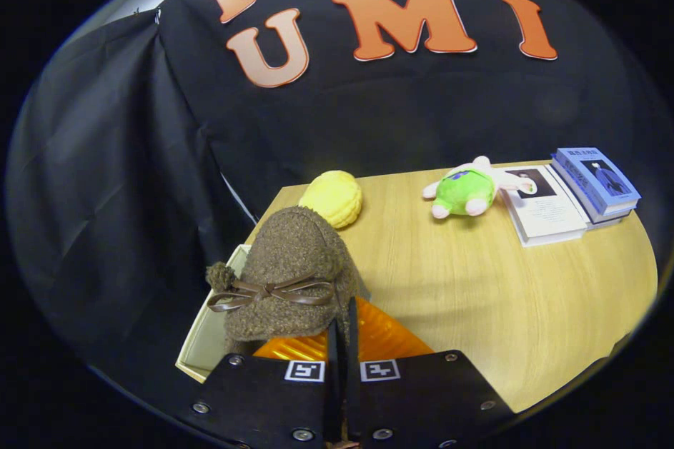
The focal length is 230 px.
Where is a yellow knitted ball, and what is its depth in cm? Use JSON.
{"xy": [333, 198], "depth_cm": 52.4}
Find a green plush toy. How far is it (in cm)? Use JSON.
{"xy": [469, 188], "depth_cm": 40.3}
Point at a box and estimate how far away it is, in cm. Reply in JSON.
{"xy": [204, 341], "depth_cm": 24.1}
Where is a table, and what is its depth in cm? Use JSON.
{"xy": [487, 292], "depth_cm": 31.8}
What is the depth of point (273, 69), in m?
0.651
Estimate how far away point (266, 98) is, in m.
0.735
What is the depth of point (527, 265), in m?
0.321
